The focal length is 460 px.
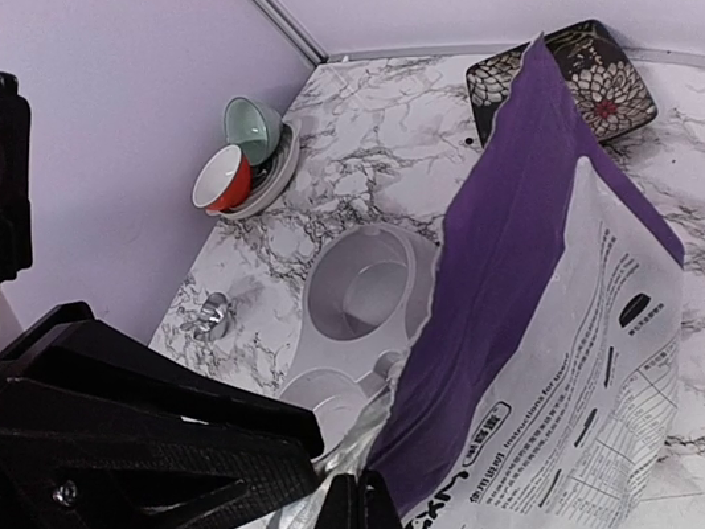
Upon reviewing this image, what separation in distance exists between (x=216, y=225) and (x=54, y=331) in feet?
2.212

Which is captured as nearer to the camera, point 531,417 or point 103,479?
point 103,479

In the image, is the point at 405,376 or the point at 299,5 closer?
the point at 405,376

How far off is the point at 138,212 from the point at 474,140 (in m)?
0.545

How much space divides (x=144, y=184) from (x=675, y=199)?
0.743m

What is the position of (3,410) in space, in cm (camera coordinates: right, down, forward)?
(-8.3, 3.5, 8.2)

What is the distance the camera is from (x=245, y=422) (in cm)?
11.0

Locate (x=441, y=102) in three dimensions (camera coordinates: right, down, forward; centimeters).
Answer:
(11.9, -21.6, 57.7)

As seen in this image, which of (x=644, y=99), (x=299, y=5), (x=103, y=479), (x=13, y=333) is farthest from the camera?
(x=299, y=5)

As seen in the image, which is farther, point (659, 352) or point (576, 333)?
point (659, 352)

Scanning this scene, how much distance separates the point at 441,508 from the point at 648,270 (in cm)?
12.9

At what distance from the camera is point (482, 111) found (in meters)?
0.501

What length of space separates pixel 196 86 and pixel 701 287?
0.779 metres

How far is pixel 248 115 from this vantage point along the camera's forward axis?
70.3 centimetres

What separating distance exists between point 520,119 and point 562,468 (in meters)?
0.130

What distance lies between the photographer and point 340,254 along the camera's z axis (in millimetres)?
501

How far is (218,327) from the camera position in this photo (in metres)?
0.640

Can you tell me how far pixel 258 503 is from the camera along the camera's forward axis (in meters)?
0.100

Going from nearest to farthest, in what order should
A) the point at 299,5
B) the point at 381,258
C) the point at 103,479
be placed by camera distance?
the point at 103,479
the point at 381,258
the point at 299,5

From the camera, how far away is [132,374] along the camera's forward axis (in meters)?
0.109

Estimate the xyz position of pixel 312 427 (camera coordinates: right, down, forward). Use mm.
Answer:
(-10, 42, 111)

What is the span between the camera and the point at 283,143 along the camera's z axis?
2.356 ft

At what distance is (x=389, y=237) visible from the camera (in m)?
0.464
